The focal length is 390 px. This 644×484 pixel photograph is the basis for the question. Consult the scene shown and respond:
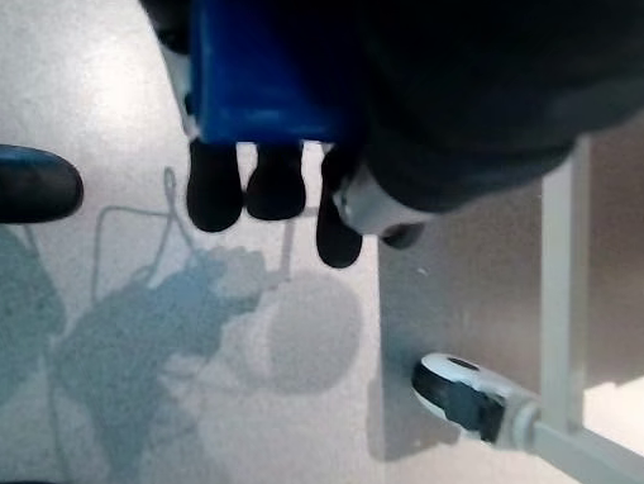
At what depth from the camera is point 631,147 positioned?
2.441ft

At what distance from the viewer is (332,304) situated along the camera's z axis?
1.613 feet

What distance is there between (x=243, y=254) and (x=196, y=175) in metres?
0.33

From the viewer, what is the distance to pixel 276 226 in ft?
1.52

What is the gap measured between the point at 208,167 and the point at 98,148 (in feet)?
1.09

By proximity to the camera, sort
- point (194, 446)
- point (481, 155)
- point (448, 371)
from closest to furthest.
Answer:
point (481, 155)
point (194, 446)
point (448, 371)

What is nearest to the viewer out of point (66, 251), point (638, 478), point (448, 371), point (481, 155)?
point (481, 155)

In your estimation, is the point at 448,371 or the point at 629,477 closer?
the point at 629,477

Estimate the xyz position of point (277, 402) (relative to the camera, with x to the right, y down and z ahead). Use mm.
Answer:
(-54, 193, 467)

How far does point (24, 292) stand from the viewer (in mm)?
374

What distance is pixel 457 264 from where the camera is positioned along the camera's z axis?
0.57m

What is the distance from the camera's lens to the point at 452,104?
0.06 m

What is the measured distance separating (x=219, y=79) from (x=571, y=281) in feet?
1.33

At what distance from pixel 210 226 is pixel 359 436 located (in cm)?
47.1

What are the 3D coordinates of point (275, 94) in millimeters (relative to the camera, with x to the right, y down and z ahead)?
(-10, -31, 87)

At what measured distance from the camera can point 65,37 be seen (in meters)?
0.39

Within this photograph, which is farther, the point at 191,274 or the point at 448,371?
the point at 448,371

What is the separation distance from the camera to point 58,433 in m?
0.39

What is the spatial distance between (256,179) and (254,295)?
332 mm

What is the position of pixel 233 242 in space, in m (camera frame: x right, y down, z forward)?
(-0.099, 0.001, 0.445)

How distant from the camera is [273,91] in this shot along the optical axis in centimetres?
8.7

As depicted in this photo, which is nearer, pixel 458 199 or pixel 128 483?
pixel 458 199

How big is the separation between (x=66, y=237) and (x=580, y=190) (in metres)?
0.50
